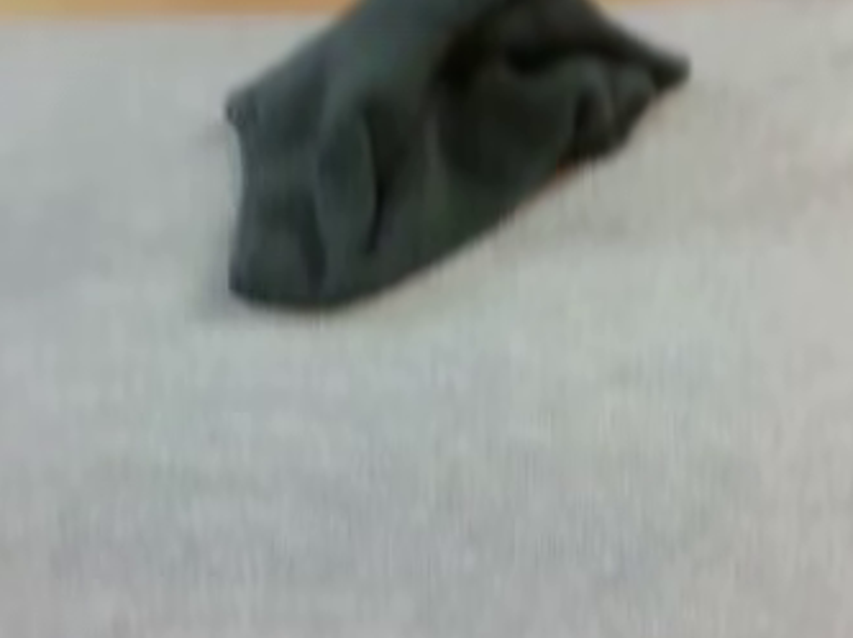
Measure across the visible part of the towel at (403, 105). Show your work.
True size ~ 9.7 cm
Edges: (336, 23), (496, 220)
Size in pixels = sqrt((496 - 336)**2 + (220 - 23)**2) = 254 px
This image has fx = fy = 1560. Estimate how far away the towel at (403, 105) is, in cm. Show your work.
Depth = focal length * true size / size in pixels = 1560 * 9.7 / 254 = 59.6 cm
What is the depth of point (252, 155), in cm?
61.4
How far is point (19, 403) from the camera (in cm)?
53.6
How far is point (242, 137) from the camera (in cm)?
62.9
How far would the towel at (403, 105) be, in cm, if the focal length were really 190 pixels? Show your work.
Depth = focal length * true size / size in pixels = 190 * 9.7 / 254 = 7.3 cm
